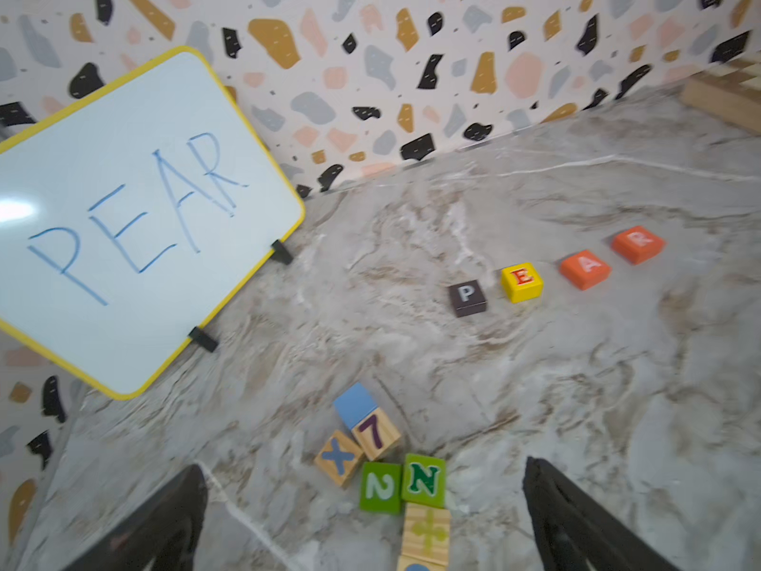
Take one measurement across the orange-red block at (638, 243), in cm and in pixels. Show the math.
Physical size: about 3.5 cm
Edge pixels: (627, 259), (648, 230)
Apparent size = sqrt((648 - 627)^2 + (259 - 230)^2) = 36 px
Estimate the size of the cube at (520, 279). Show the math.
Physical size: about 3.3 cm
Edge pixels: (517, 265), (526, 300)
Apparent size = sqrt((526 - 517)^2 + (300 - 265)^2) = 36 px
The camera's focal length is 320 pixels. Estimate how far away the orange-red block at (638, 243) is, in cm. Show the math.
Distance from the camera = focal length * physical size / apparent size = 320 * 3.5 / 36 = 31.1 cm
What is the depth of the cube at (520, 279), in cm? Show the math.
Distance from the camera = focal length * physical size / apparent size = 320 * 3.3 / 36 = 29.3 cm
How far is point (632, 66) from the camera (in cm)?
49.3
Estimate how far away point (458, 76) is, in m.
0.461
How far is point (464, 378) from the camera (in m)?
0.283
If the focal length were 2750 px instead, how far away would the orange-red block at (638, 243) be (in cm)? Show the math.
Distance from the camera = focal length * physical size / apparent size = 2750 * 3.5 / 36 = 267.4 cm
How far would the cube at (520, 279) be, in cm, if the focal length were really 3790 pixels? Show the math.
Distance from the camera = focal length * physical size / apparent size = 3790 * 3.3 / 36 = 347.4 cm
